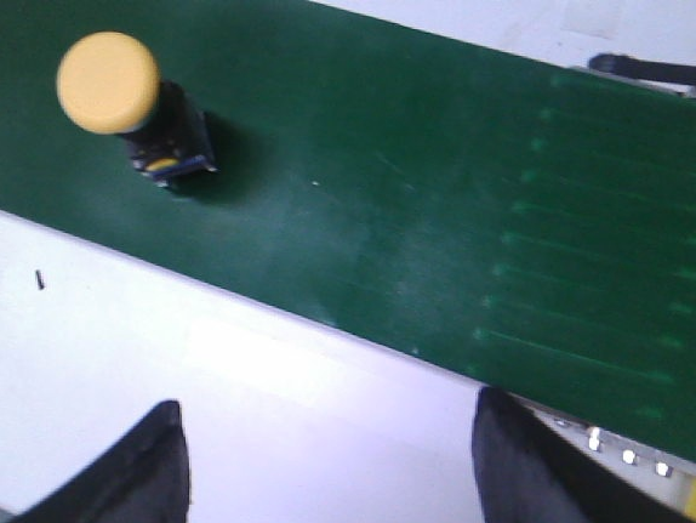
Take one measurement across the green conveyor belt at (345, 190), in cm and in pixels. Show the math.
True span ≈ 14.4 cm
Edges: (301, 313), (404, 30)
Apparent span = √((404 − 301)² + (313 − 30)²) = 301 px
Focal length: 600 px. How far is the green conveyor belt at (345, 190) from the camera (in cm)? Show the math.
Depth = focal length × true span / apparent span = 600 × 14.4 / 301 = 28.7 cm
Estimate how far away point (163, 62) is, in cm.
30.2
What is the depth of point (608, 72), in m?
0.290
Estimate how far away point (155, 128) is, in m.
0.249
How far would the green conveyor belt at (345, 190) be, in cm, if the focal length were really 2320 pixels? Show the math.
Depth = focal length × true span / apparent span = 2320 × 14.4 / 301 = 111.0 cm
